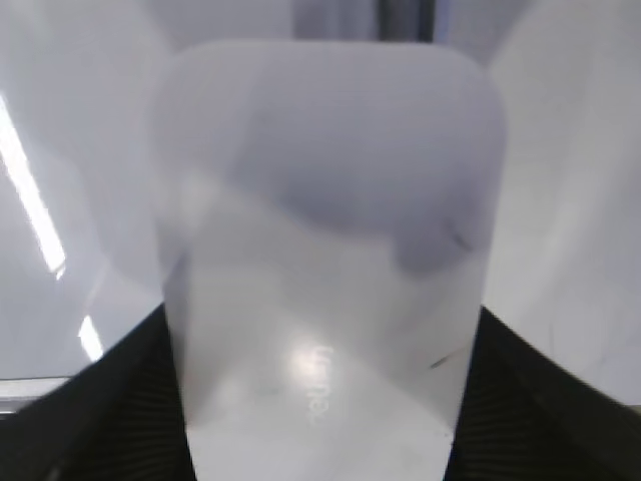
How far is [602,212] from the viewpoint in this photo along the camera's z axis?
0.171 m

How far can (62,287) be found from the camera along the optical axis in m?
0.170

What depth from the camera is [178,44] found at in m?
0.127

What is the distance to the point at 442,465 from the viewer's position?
0.108 metres

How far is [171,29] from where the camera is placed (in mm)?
125

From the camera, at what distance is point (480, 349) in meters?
0.094

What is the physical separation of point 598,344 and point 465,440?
0.460 feet

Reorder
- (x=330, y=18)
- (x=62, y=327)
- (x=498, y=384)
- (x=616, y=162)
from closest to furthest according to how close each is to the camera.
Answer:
(x=498, y=384)
(x=330, y=18)
(x=616, y=162)
(x=62, y=327)

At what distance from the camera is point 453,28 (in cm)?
13.3

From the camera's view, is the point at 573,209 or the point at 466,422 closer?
the point at 466,422

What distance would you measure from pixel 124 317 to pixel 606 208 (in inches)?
6.83

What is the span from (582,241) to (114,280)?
0.541 feet

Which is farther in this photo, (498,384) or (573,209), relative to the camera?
(573,209)

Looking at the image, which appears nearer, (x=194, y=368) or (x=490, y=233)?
(x=194, y=368)

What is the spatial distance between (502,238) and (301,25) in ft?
0.335

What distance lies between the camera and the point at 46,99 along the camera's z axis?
0.439ft

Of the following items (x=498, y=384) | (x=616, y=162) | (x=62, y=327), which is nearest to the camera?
(x=498, y=384)

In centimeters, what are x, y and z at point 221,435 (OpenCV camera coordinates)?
(-2.2, 4.6, 10.7)

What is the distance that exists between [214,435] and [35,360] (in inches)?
4.72

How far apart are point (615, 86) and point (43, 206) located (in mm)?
175

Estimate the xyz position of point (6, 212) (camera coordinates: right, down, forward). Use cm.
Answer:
(-9.8, -0.3, 15.3)

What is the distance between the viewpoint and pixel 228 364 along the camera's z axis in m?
0.100

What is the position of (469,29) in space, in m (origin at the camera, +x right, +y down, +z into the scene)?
(0.040, -0.052, 0.134)
